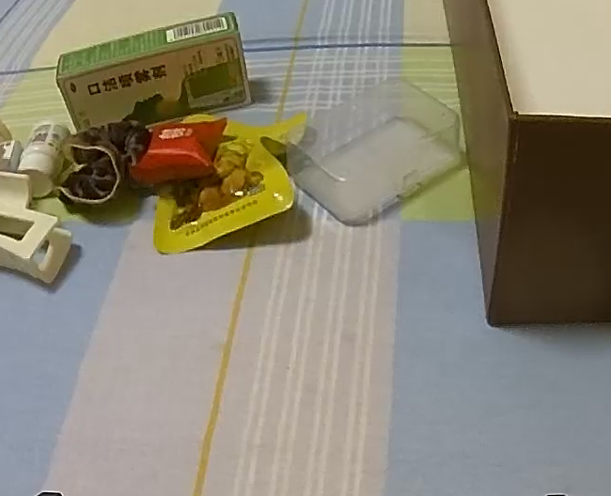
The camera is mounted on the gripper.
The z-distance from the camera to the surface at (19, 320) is 14 inches.
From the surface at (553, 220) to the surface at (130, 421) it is 8 inches.
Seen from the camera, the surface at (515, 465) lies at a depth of 10 inches.
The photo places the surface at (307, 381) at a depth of 12 inches.
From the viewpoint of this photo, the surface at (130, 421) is 12 inches away.
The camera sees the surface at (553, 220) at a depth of 10 inches.
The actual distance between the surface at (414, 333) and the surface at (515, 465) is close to 3 inches.
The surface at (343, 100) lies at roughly 17 inches from the camera.
